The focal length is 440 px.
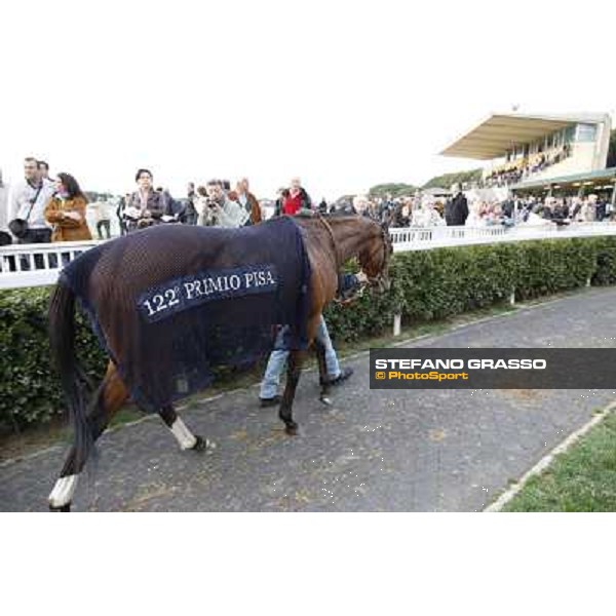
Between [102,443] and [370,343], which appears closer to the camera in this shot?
[102,443]

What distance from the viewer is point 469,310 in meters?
6.61

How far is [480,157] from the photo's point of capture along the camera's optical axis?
51312 millimetres

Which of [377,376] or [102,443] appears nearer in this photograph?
[102,443]

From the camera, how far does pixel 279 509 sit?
93.6 inches

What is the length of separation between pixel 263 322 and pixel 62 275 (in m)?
1.11

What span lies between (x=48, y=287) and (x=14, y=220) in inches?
65.3

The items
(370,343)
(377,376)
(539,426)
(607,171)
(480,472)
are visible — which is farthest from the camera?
(607,171)

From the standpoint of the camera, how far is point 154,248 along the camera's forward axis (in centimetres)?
231

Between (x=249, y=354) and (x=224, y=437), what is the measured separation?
2.57 feet

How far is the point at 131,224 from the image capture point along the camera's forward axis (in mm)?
4297

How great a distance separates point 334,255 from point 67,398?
6.44 ft

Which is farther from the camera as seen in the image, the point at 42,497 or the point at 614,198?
the point at 614,198

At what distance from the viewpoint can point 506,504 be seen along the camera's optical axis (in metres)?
2.36

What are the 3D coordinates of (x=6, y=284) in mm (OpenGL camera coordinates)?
(-2030, 156, -2963)

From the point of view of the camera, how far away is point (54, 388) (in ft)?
9.81

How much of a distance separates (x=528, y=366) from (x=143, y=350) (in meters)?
3.96

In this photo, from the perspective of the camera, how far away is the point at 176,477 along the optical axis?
2637mm

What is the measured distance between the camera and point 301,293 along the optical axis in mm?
2803

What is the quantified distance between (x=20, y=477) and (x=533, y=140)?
1783 inches

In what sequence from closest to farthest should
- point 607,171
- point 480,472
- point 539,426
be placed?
point 480,472, point 539,426, point 607,171

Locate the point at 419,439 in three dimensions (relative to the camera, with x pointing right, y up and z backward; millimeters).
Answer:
(777, -920, -3068)

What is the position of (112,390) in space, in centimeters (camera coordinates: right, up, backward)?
(-106, -45, -239)
